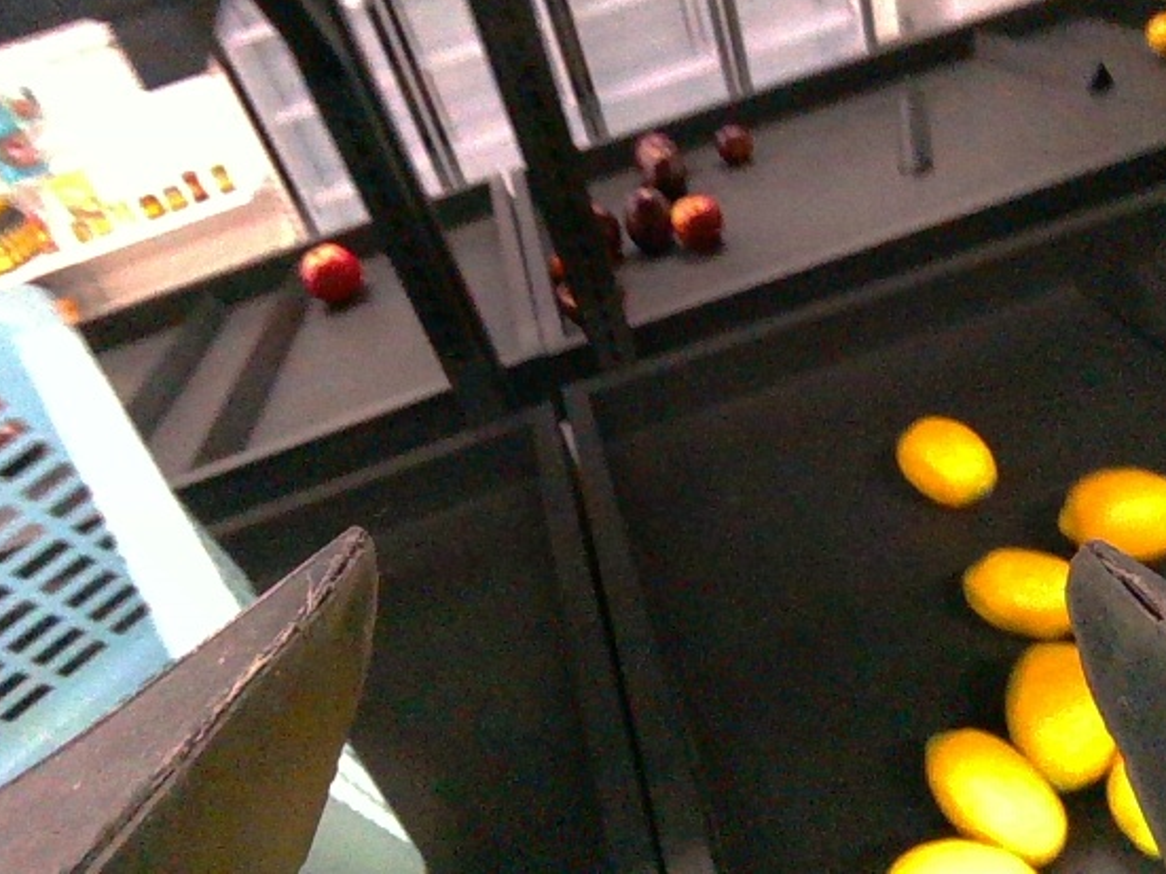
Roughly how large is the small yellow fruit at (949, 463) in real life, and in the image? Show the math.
Real size ≈ 8.5 cm
Edges: (911, 425), (983, 497)
Size in pixels = √((983 − 911)² + (497 − 425)²) = 102 px
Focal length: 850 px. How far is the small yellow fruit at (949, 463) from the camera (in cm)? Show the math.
Distance from the camera = focal length × real size / size in pixels = 850 × 8.5 / 102 = 70.8 cm
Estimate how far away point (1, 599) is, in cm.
36.7
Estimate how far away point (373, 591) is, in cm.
9.9
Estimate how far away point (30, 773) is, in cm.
6.3
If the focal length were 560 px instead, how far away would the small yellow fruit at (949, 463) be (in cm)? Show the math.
Distance from the camera = focal length × real size / size in pixels = 560 × 8.5 / 102 = 46.7 cm
